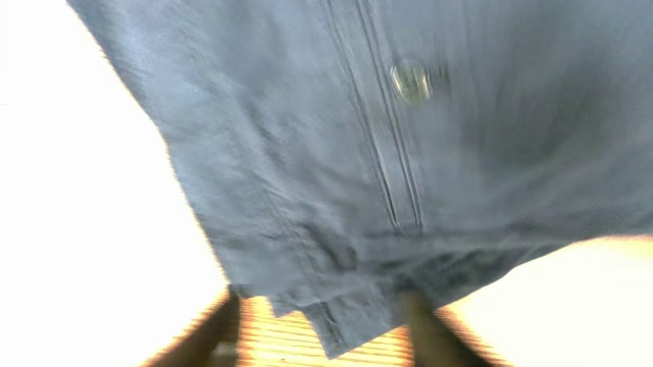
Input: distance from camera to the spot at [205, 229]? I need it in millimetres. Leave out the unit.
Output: 195
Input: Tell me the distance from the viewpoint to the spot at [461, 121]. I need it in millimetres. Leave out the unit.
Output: 179
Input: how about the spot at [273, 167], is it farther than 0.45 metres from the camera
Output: No.
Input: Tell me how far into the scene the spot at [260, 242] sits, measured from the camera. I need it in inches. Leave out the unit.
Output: 7.8
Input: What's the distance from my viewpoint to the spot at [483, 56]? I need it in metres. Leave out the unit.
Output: 0.168
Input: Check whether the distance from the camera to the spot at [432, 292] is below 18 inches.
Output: Yes.
